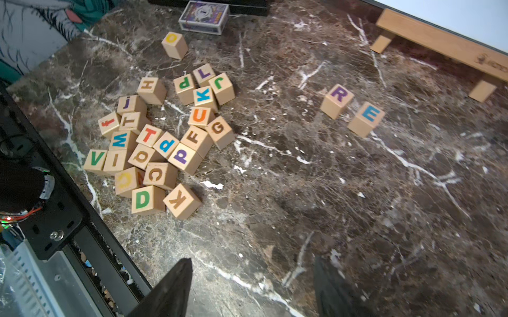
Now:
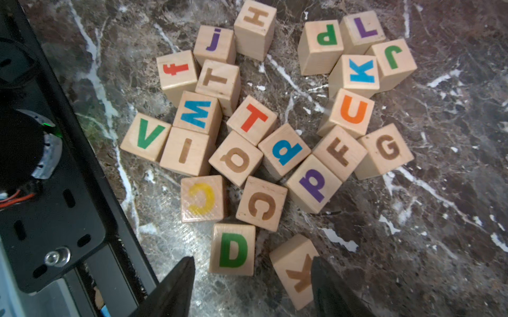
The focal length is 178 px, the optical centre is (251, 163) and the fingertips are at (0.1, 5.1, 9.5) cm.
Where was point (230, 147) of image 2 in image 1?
[138, 151]
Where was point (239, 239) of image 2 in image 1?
[145, 193]
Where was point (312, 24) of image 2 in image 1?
[177, 79]
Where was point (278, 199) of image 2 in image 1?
[163, 168]
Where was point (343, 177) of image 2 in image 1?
[195, 149]
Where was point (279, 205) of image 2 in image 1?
[163, 171]
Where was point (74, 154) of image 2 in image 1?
[62, 183]
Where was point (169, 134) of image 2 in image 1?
[107, 155]
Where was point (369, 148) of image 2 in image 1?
[208, 131]
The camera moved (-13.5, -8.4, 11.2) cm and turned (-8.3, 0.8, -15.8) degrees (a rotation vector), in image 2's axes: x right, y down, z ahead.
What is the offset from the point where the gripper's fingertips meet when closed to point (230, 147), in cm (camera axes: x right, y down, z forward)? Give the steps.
Same point in image 1: (138, 151)
Lens distortion: small
With the camera's turn undone = (138, 151) rotated by (8.3, -0.8, 15.8) degrees = (142, 92)
Shift in x = 142 − 230 = -88 px
Pixels from centre = 142 − 251 = -109 px
Depth = (focal length × move right − pixels from centre × move ahead) / shift = (178 × (-13.5) − (-109) × 11.2) / (-88) = (-2403 − (-1220.8)) / (-88) = -1182.2 / (-88) = 13.4 cm
Right of the camera = (x − centre x) × depth / focal length = (230 − 251) × 13.4 / 178 = -1.6 cm
Down from the camera = (y − centre y) × depth / focal length = (147 − 163) × 13.4 / 178 = -1.2 cm
Offset = (right, down, depth) − fingertips = (-1.6, -1.2, 13.4) − (0.1, 5.1, 9.5) = (-1.7, -6.3, 3.9) cm
Is that point where the fingertips would close? no
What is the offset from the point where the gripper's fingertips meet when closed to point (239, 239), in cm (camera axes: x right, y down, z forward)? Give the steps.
Same point in image 1: (145, 193)
Lens distortion: small
With the camera's turn undone = (145, 193) rotated by (8.3, -0.8, 15.8) degrees = (141, 137)
Shift in y = 137 − 239 = -102 px
Pixels from centre = 137 − 163 = -26 px
Depth = (focal length × move down − pixels from centre × move ahead) / shift = (178 × (-8.4) − (-26) × 11.2) / (-102) = (-1495.2 − (-291.2)) / (-102) = -1204 / (-102) = 11.8 cm
Right of the camera ≈ -0.8 cm
Down from the camera ≈ 4.8 cm
Offset = (right, down, depth) − fingertips = (-0.8, 4.8, 11.8) − (0.1, 5.1, 9.5) = (-0.9, -0.3, 2.3) cm
Is that point where the fingertips would close? no
